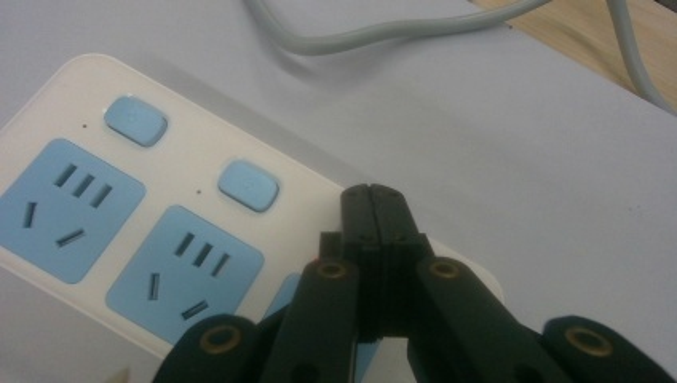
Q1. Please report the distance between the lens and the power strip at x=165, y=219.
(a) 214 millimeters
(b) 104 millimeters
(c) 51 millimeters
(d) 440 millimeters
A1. b

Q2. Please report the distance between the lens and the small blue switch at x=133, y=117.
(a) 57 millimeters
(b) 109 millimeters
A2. b

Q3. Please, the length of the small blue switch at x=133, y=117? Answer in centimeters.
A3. 1.9 centimeters.

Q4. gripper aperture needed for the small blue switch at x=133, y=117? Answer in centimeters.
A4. 1.2 centimeters.

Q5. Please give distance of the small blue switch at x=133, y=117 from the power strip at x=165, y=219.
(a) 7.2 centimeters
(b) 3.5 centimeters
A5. b

